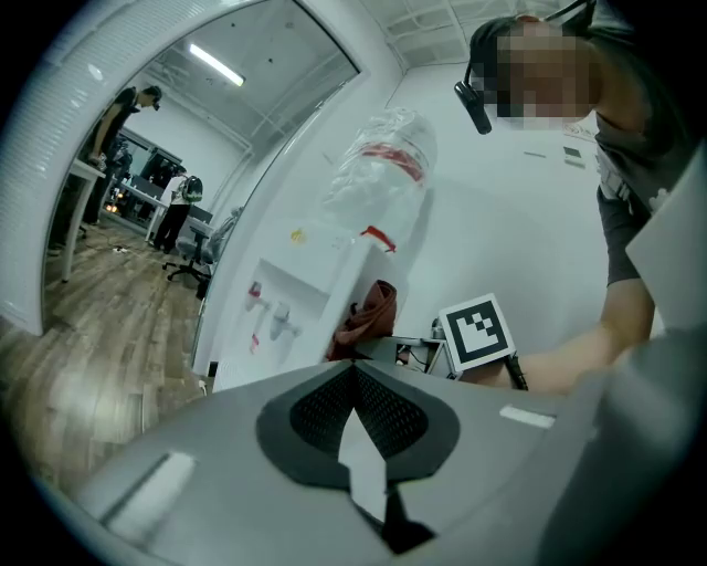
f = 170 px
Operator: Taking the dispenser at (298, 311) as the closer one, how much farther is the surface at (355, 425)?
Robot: Approximately 4.9 inches
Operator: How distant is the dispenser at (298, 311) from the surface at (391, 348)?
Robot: Approximately 7.1 inches
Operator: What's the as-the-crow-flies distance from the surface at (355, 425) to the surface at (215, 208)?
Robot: Approximately 172.3 inches
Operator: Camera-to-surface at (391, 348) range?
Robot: Approximately 7.5 inches
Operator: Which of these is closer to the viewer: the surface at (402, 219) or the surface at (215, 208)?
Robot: The surface at (402, 219)
